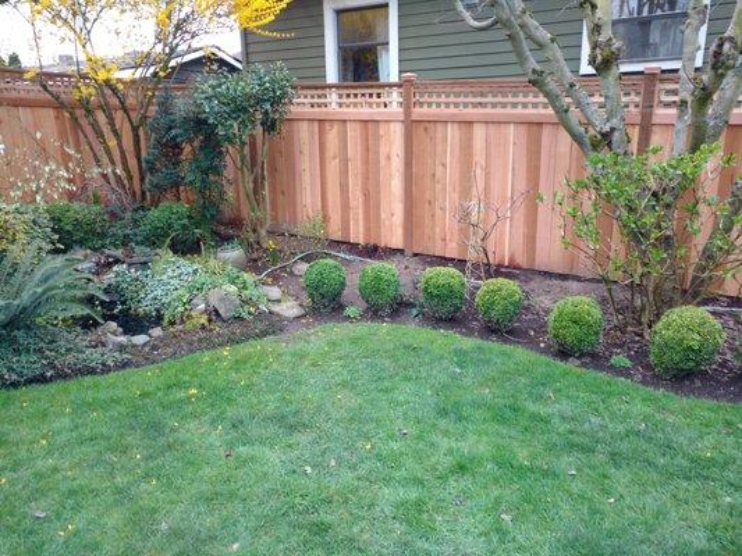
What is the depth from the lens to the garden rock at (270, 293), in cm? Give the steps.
Edge pixels: (262, 291), (282, 292)
Physical size parallel to the image plane ≈ 19.2 cm
Size in pixels = √((282 − 262)² + (292 − 291)²) = 20 px
Focal length ≈ 610 px
Depth = focal length × physical size ÷ size in pixels = 610 × 19.2 ÷ 20 = 585.6 cm
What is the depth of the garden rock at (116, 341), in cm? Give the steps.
Edge pixels: (104, 339), (129, 343)
Physical size parallel to the image plane ≈ 20.0 cm
Size in pixels = √((129 − 104)² + (343 − 339)²) = 25 px
Depth = focal length × physical size ÷ size in pixels = 610 × 20.0 ÷ 25 = 488.0 cm
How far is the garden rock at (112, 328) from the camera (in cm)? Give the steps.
Edge pixels: (97, 328), (123, 331)
Physical size parallel to the image plane ≈ 22.2 cm
Size in pixels = √((123 − 97)² + (331 − 328)²) = 26 px
Depth = focal length × physical size ÷ size in pixels = 610 × 22.2 ÷ 26 = 520.8 cm
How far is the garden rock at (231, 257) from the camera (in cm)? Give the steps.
Edge pixels: (217, 250), (247, 261)
Physical size parallel to the image plane ≈ 34.9 cm
Size in pixels = √((247 − 217)² + (261 − 250)²) = 32 px
Depth = focal length × physical size ÷ size in pixels = 610 × 34.9 ÷ 32 = 665.3 cm
